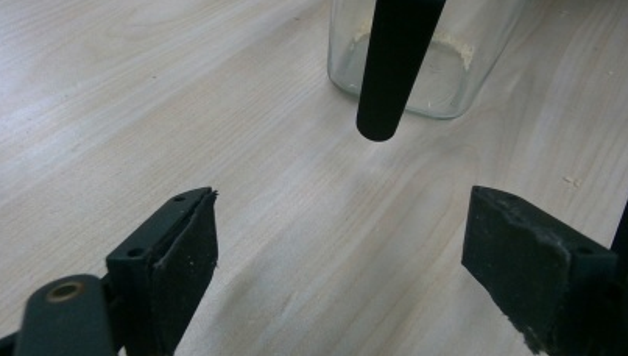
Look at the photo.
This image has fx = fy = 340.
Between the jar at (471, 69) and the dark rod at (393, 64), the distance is 5.1 cm.
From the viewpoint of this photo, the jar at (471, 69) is 13.7 cm away.
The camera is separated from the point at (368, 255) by 12.5 cm.
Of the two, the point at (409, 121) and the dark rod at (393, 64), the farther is the point at (409, 121).
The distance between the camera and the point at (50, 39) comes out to 18.9 cm.
